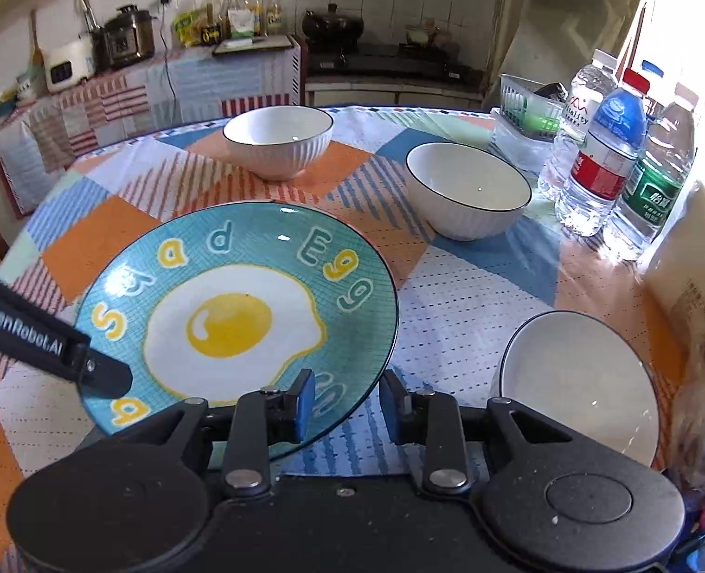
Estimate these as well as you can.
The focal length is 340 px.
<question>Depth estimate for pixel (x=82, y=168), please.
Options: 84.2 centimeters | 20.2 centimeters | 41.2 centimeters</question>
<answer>41.2 centimeters</answer>
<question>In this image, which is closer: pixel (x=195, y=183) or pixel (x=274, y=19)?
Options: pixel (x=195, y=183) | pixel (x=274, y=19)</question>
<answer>pixel (x=195, y=183)</answer>
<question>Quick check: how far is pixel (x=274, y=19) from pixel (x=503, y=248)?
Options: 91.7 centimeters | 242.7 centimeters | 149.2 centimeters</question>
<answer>149.2 centimeters</answer>
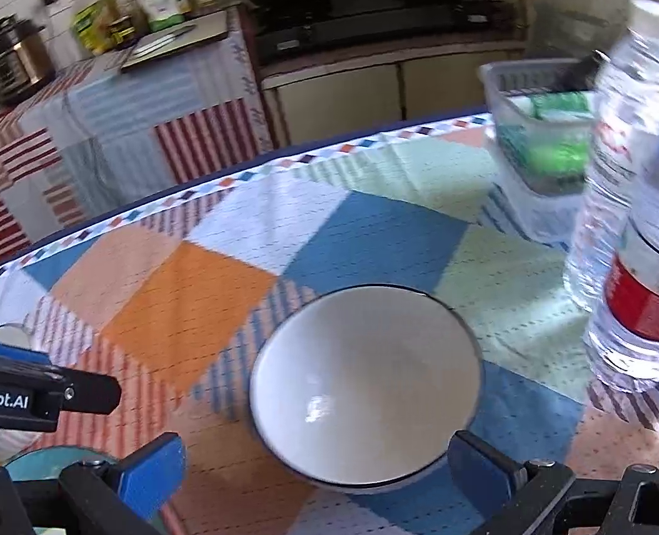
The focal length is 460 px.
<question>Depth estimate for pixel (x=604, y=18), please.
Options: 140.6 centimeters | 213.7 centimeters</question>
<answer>140.6 centimeters</answer>
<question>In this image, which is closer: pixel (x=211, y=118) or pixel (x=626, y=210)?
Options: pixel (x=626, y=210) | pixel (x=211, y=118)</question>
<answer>pixel (x=626, y=210)</answer>
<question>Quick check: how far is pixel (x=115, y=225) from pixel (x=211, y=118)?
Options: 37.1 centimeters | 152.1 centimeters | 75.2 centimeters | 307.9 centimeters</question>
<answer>75.2 centimeters</answer>
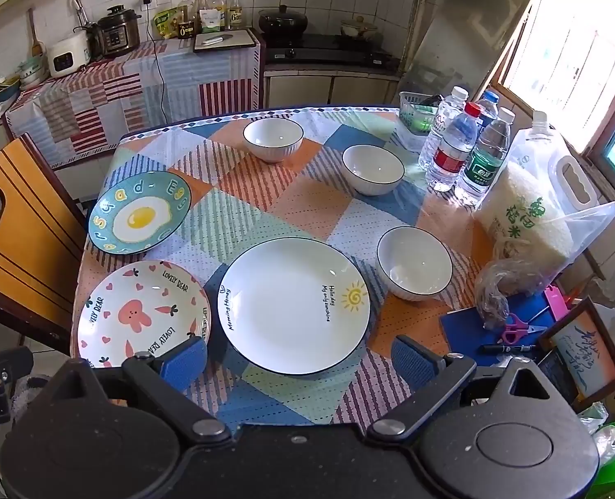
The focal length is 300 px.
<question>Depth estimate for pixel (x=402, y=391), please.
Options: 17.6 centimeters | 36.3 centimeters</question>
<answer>36.3 centimeters</answer>
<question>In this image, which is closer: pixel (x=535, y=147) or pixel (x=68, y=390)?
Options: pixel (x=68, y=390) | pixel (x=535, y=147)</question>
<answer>pixel (x=68, y=390)</answer>
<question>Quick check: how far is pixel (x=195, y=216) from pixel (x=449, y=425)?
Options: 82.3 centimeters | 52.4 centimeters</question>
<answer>52.4 centimeters</answer>
